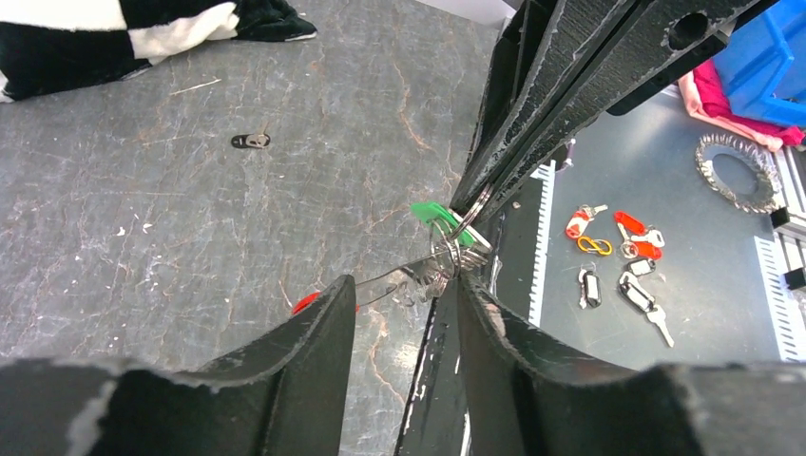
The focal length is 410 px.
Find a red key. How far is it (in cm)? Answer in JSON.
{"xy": [623, 218], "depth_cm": 59.4}
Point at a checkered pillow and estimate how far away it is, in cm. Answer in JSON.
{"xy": [76, 43], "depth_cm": 46.4}
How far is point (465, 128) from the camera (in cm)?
62.5
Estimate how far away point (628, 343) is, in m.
0.501
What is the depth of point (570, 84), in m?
0.117
